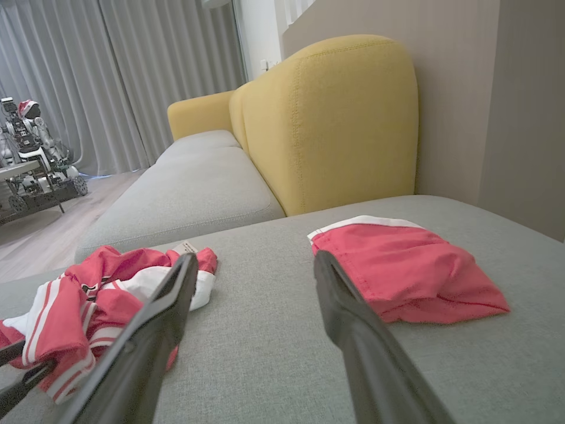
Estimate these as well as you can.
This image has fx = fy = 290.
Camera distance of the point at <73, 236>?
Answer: It's about 168.8 centimeters away.
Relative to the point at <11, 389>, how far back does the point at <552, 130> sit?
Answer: The point at <552, 130> is farther by 38.6 centimeters.
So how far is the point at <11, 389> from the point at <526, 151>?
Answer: Estimated: 81.0 centimeters.
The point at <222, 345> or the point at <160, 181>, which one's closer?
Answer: The point at <222, 345> is closer to the camera.
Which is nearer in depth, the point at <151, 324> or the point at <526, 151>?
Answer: The point at <151, 324> is closest.
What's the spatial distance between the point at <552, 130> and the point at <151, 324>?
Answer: It comes to 76.5 centimeters.
